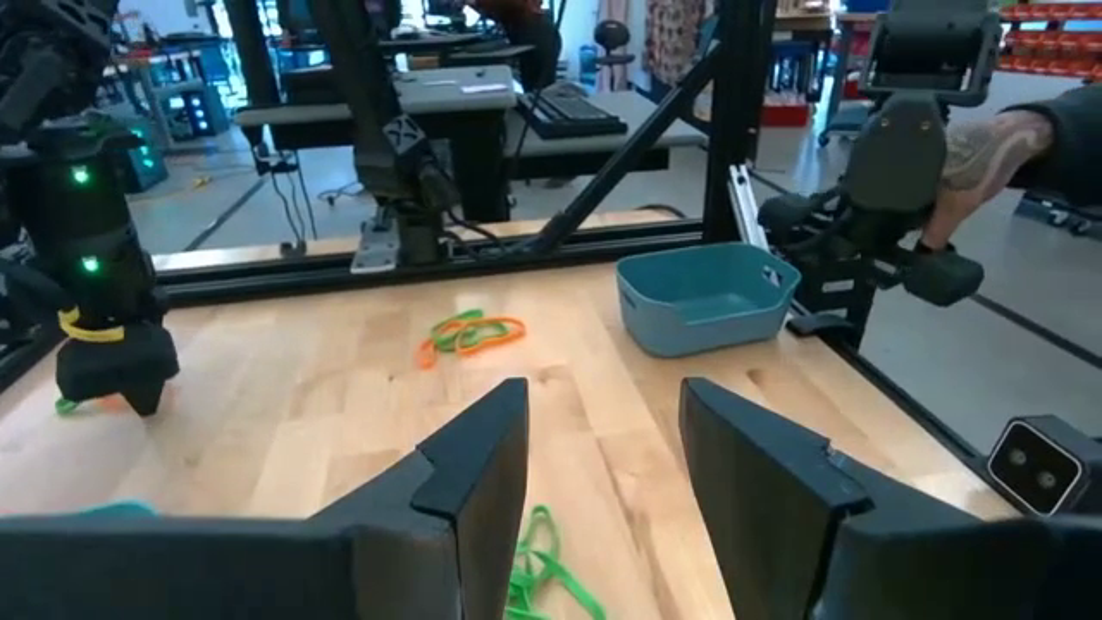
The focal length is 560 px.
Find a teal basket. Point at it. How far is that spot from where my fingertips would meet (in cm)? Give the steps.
Where the fingertips would meet: at (607, 412), depth ≈ 11.0 cm
Teal basket: at (706, 293), depth ≈ 57.1 cm
Ahead = object depth − fingertip depth = 57.1 − 11.0 = 46.1 cm
Right of the fingertips ≈ 14.4 cm
Down from the fingertips ≈ -4.1 cm
Distance = √(ahead² + right² + down²) = √(46.1² + 14.4² + (-4.1)²) = 48.5 cm
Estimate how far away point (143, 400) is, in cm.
42.3
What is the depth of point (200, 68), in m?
4.472
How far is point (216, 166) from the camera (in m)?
4.354
